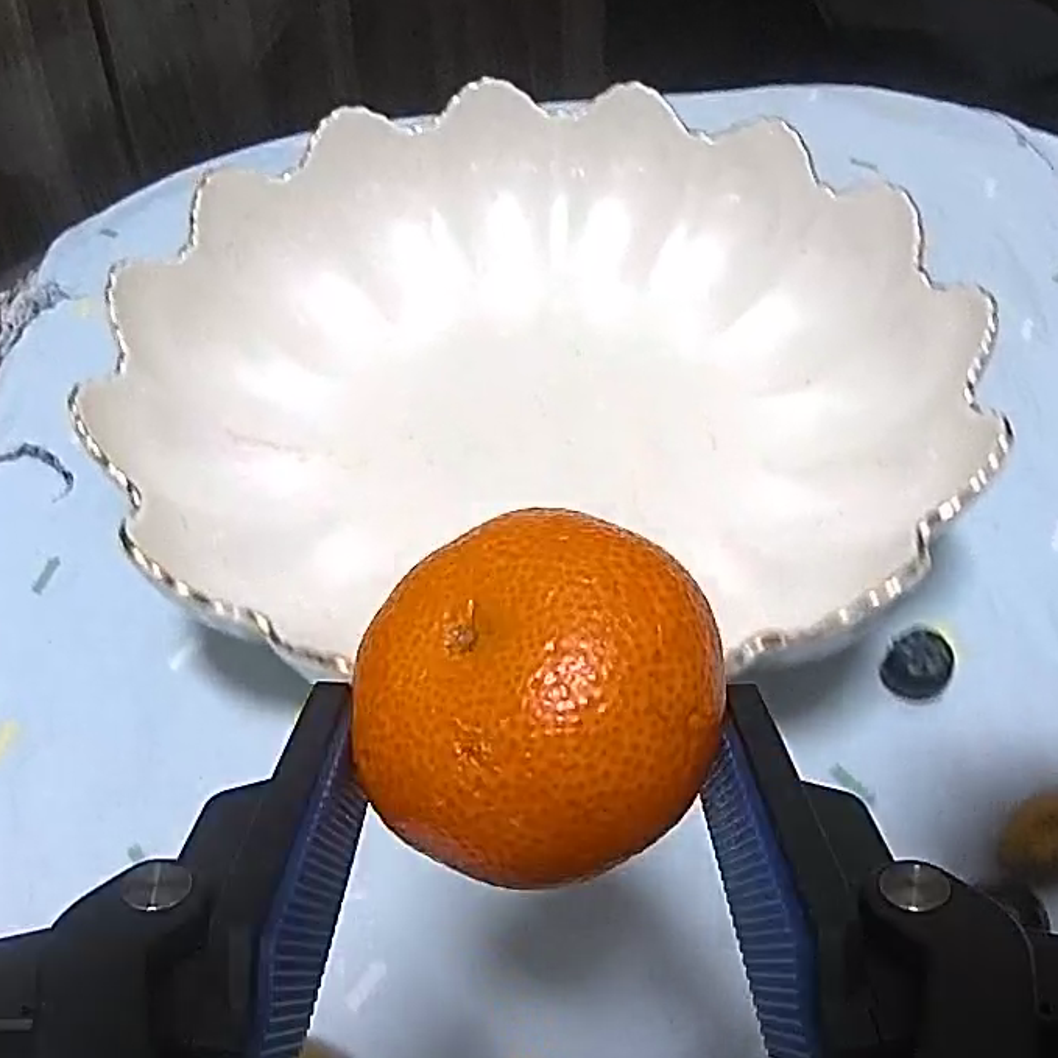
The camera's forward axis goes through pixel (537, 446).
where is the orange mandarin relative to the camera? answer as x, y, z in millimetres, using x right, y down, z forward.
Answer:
(1, 25, 99)
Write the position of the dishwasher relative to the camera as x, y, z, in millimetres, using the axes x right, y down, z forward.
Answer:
(303, -283, 497)
